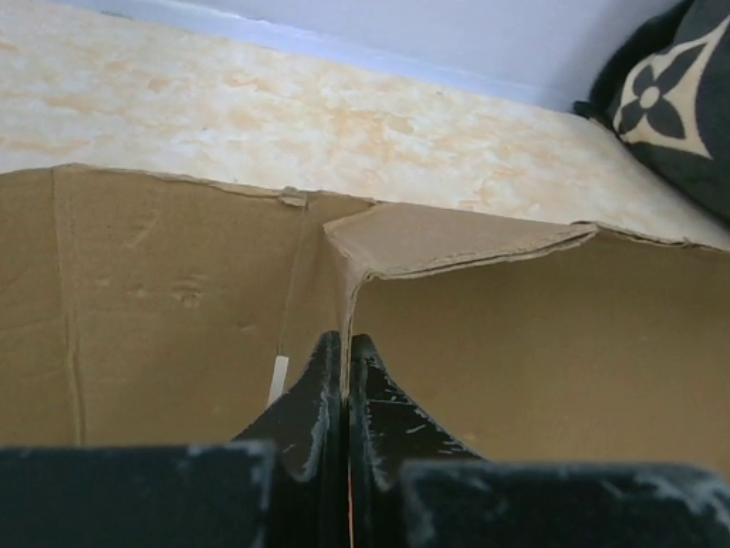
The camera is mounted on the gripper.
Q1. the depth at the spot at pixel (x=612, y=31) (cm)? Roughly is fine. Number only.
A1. 57

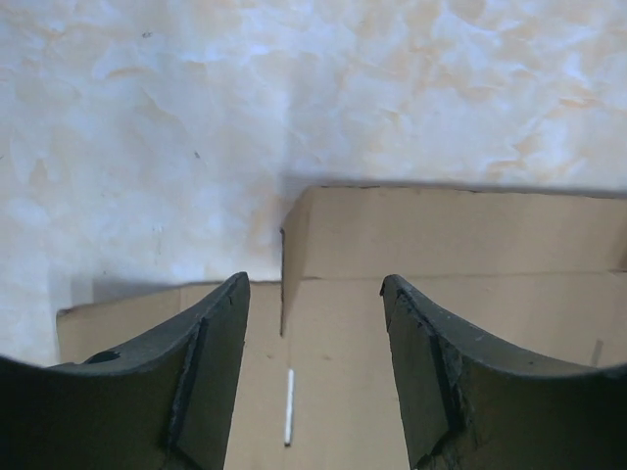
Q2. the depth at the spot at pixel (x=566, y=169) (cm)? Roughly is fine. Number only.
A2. 26

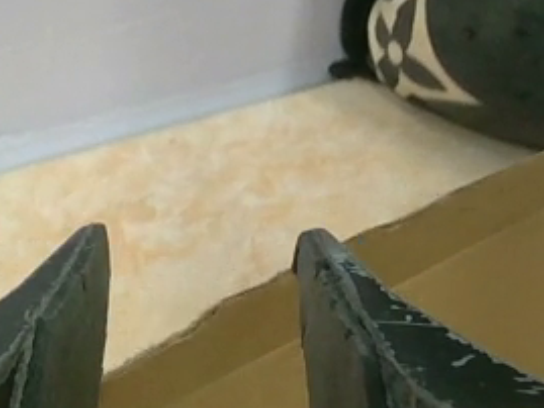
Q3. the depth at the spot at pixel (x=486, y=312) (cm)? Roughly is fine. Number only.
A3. 33

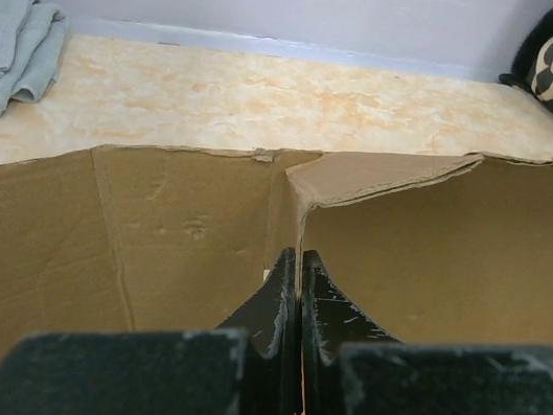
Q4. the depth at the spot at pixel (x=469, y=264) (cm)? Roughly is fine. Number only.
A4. 19

